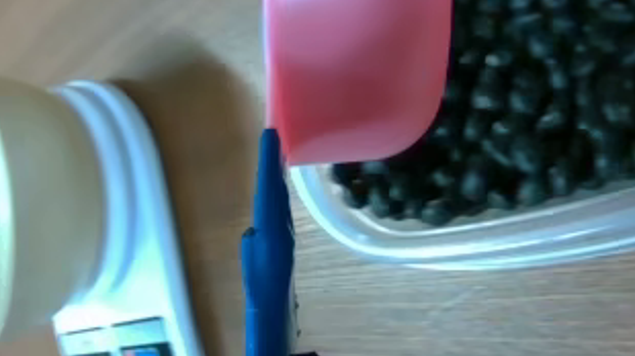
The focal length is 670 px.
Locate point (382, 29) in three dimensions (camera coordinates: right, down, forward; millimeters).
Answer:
(12, -27, 122)

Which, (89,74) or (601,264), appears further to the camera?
(89,74)

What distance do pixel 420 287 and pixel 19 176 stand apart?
0.656 feet

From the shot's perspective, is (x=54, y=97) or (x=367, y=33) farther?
(x=54, y=97)

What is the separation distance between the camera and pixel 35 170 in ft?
1.08

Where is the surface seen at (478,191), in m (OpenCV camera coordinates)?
(0.045, 0.004, 0.189)

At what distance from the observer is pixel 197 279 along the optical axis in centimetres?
38.7

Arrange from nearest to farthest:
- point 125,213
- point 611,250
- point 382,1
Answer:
point 382,1 → point 611,250 → point 125,213

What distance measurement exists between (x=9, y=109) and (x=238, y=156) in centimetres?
12.1

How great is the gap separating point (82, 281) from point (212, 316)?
7.6cm

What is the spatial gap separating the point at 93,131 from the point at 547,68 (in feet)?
0.89

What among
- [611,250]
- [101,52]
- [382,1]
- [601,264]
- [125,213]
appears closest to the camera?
[382,1]

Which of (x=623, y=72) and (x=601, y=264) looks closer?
(x=623, y=72)

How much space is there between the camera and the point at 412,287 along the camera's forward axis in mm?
281

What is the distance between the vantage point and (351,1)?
0.394 feet

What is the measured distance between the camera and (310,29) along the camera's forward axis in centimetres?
12.1

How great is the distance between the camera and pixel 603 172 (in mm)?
173

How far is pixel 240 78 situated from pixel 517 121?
0.19 metres

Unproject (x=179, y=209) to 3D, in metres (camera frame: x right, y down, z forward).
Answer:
(-0.083, 0.019, 0.393)

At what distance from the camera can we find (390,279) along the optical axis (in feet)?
0.95

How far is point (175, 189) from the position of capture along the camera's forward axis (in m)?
0.40

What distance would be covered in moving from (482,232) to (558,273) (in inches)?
2.89

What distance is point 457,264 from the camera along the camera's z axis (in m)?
0.18
